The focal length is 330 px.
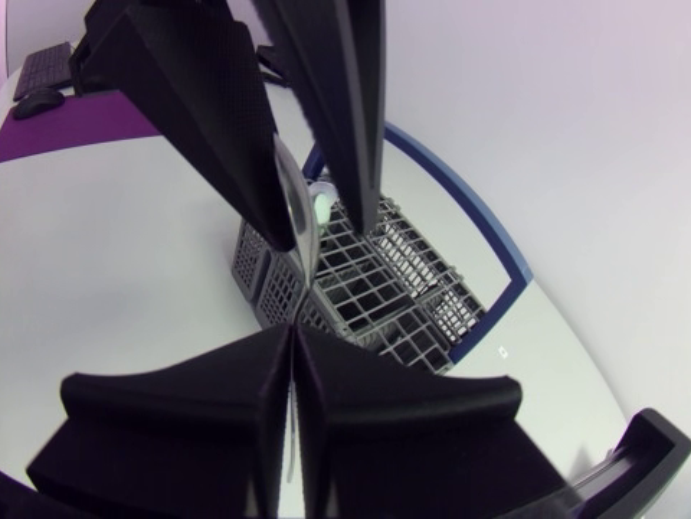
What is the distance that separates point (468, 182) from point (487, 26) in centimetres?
37.6

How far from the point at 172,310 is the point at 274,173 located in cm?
26.9

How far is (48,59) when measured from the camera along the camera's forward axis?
50.0cm

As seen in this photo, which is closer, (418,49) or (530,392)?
(530,392)

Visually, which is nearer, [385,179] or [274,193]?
[274,193]

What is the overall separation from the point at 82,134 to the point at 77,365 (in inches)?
16.71

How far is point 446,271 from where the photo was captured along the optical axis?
0.303 meters

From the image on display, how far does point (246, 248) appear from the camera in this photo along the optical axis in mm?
302

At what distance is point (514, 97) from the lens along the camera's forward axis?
57.2cm

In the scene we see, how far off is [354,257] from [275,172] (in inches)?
7.69

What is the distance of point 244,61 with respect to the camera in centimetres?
8.5

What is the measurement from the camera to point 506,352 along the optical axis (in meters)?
0.447

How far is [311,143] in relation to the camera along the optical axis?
0.637 metres

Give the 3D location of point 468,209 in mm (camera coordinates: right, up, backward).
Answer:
(80, 31, -199)

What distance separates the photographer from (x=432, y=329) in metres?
0.248

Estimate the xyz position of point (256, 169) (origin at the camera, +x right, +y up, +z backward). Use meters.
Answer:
(-0.023, 0.023, -0.081)

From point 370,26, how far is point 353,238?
0.220 metres

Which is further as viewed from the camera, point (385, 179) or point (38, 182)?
point (385, 179)

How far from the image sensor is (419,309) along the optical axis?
10.02 inches

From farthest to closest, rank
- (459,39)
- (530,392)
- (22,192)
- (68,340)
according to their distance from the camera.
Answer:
1. (459,39)
2. (530,392)
3. (22,192)
4. (68,340)

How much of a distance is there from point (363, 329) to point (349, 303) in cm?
2.2

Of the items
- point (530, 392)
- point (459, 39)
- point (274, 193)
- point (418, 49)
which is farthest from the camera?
point (418, 49)

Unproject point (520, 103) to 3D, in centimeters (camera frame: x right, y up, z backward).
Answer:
(38.5, 31.9, -56.8)
